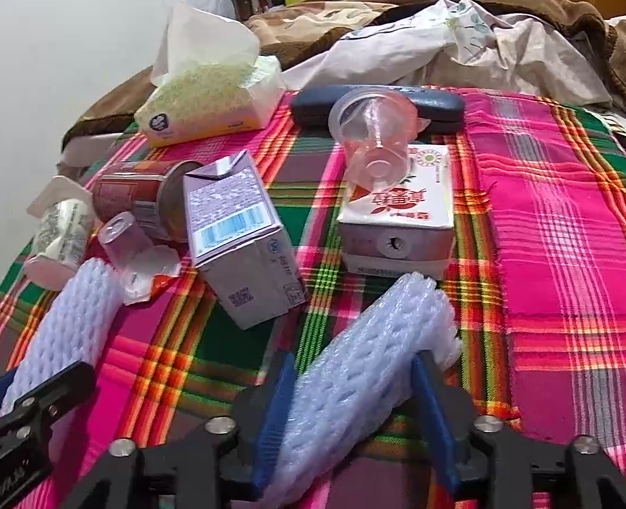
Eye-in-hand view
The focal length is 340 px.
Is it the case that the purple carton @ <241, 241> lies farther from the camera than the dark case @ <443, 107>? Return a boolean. false
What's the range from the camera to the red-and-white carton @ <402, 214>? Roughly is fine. 5 inches
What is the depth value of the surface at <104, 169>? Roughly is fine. 13 inches
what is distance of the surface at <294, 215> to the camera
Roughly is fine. 8 inches
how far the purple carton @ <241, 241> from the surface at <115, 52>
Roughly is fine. 65 inches
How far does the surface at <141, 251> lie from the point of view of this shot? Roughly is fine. 7 inches
